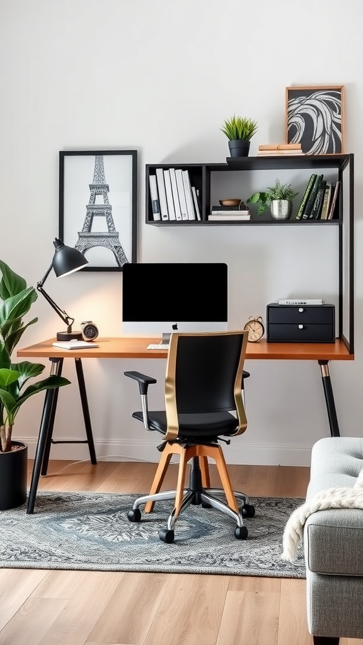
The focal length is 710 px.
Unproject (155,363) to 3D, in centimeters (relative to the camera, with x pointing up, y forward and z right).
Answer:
(-24, 421, -15)

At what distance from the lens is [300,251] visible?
4.03 meters

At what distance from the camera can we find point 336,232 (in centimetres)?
399

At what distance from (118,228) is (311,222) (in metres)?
1.11

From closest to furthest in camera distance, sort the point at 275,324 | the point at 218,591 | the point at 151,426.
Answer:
1. the point at 218,591
2. the point at 151,426
3. the point at 275,324

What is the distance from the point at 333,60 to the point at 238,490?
2.37 m

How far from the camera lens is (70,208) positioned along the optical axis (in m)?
4.15

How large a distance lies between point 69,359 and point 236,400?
5.08 ft

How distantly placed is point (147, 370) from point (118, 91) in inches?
63.8

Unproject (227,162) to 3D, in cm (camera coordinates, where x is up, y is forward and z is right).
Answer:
(84, 376, 24)

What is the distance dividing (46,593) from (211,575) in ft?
1.95

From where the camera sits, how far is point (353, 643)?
84.6 inches

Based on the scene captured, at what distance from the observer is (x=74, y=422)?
4277 mm

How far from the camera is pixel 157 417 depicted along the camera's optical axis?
3.11 metres

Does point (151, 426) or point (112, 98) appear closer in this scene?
point (151, 426)

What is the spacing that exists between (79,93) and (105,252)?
3.06 ft

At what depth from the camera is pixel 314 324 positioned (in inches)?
147

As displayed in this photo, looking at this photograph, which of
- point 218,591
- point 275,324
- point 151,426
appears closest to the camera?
point 218,591

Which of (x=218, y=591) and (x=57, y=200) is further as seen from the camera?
(x=57, y=200)

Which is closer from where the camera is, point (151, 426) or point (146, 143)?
point (151, 426)

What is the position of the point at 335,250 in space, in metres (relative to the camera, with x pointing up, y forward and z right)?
(0.40, 4.00, 0.86)

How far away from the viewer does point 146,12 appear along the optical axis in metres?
4.04

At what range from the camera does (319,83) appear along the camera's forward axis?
393 centimetres
